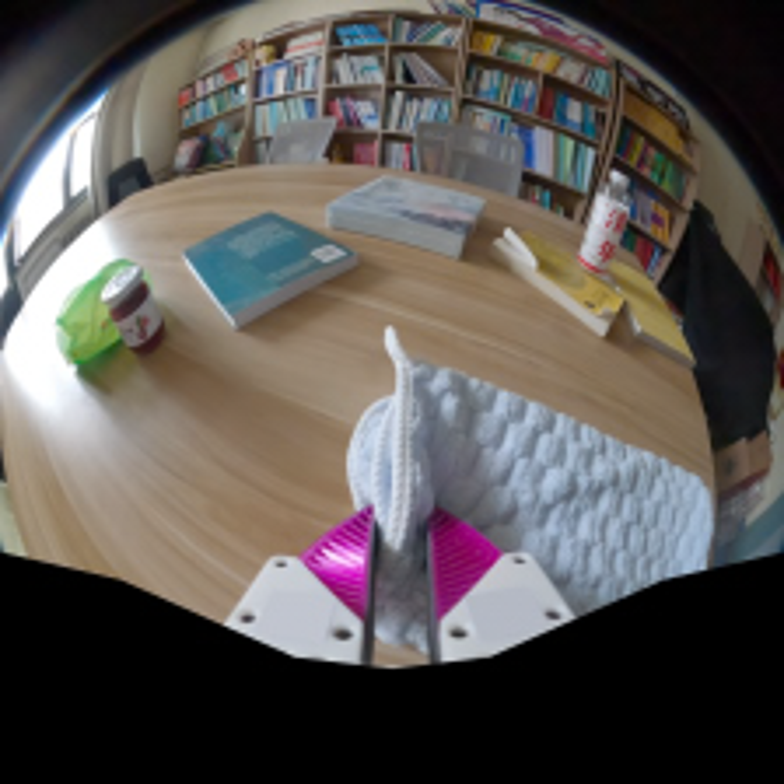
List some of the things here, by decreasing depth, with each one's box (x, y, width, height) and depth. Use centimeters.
- wooden bookshelf: [462, 18, 154, 202]; 125.3 cm
- grey chair: [416, 122, 109, 74]; 91.9 cm
- thick grey book: [326, 175, 160, 84]; 38.3 cm
- open yellow book: [494, 231, 129, 105]; 36.6 cm
- teal book: [182, 214, 175, 115]; 33.2 cm
- white plastic bottle: [578, 172, 52, 104]; 30.8 cm

